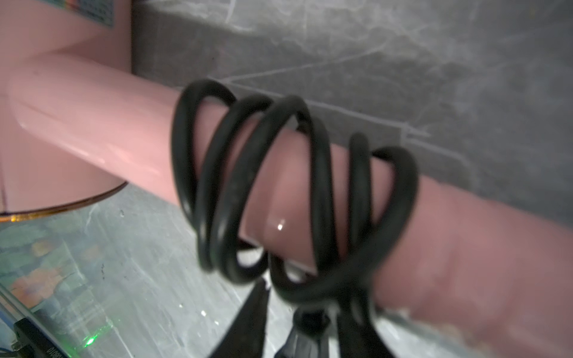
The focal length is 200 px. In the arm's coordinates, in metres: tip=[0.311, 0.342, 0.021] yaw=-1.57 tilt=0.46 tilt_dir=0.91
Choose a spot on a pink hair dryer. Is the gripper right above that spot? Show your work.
Pink hair dryer: at (62, 129)
Going straight down, the gripper lands at: (303, 276)
Error right in the picture: about -0.073 m
Error up in the picture: about 0.068 m
Picture right, in the arm's axes = (cos(yaw), sin(yaw)) = (cos(-1.57), sin(-1.57)) = (0.001, -1.000)
Picture up, in the arm's axes = (-sin(yaw), cos(yaw)) = (1.000, 0.001)
Move = error right * picture right + error up * picture up = -0.073 * (0.001, -1.000) + 0.068 * (1.000, 0.001) = (0.068, 0.073) m
Target = tip + move = (0.311, 0.342) + (0.068, 0.073) = (0.379, 0.415) m
Distance to move = sqrt(0.068^2 + 0.073^2) = 0.100 m
Lined up (within 0.02 m)? 0.100 >= 0.02, so no
